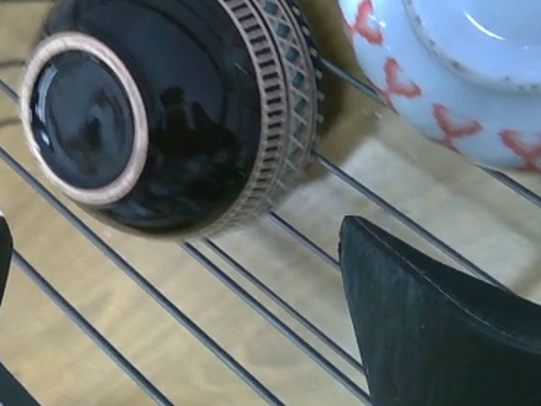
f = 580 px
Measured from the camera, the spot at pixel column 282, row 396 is 28.5 cm away.
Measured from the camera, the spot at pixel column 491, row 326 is 8.5 cm away.
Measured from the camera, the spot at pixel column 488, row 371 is 8.0 cm away.
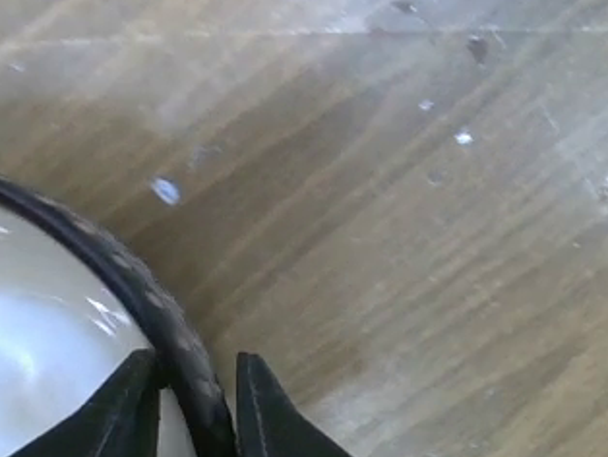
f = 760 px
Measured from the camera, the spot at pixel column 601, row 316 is 17.5 cm away.
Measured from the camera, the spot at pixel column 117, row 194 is 16.6 cm away.
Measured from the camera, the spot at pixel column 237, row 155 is 16.5 cm away.
